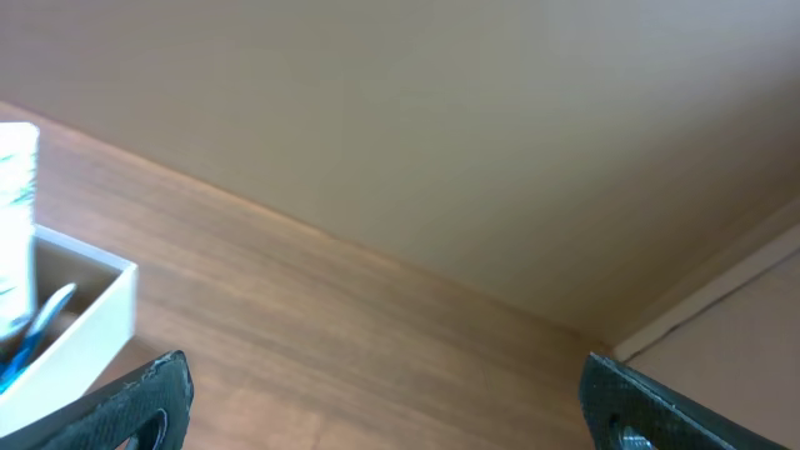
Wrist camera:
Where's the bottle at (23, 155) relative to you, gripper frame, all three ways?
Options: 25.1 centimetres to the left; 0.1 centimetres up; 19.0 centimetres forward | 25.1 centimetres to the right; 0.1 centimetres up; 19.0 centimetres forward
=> 25.1 centimetres to the left; 0.1 centimetres up; 19.0 centimetres forward
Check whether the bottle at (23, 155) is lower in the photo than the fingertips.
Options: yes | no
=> no
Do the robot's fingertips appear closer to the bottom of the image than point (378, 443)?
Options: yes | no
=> no
